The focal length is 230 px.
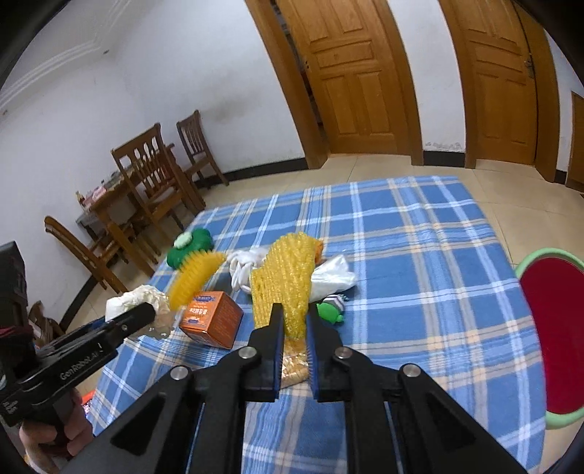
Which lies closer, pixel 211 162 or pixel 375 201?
pixel 375 201

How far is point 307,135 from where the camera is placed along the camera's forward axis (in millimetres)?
1673

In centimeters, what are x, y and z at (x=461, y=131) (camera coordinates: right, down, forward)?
(119.7, -86.8, 107.1)

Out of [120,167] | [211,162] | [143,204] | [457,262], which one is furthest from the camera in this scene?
[211,162]

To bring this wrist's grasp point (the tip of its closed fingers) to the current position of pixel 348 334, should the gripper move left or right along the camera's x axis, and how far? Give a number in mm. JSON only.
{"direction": "right", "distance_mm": 49}

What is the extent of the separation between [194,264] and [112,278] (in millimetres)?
1551

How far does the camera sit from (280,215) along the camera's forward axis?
1.229ft

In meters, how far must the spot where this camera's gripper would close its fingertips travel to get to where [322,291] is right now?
0.084

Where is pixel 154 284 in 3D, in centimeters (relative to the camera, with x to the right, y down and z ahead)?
(-25.3, 5.7, 35.4)

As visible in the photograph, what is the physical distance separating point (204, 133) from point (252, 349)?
247.1cm

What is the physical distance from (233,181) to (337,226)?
229.3 centimetres

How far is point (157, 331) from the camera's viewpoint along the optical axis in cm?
17.3

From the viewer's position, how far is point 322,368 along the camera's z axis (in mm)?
71

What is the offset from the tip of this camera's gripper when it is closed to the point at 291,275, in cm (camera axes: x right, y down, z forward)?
(-0.2, -2.4, 0.2)

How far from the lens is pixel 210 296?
21.7cm

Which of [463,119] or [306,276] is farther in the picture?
[463,119]

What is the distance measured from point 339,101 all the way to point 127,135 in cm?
260.3

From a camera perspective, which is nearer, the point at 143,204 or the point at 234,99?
the point at 143,204

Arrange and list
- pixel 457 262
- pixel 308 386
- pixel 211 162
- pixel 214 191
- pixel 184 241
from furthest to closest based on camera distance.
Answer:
1. pixel 214 191
2. pixel 211 162
3. pixel 184 241
4. pixel 457 262
5. pixel 308 386

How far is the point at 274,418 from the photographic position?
14.9cm

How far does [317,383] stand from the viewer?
0.220 ft

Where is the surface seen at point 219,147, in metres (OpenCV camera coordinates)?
(-0.759, -1.102, 2.053)

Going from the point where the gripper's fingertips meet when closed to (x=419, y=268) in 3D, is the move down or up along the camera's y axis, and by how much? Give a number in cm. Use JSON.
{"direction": "up", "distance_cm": 2.0}

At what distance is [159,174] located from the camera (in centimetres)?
128.0

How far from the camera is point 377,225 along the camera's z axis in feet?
0.913

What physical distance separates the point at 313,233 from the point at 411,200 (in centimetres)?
15.8

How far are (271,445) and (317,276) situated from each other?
0.161m
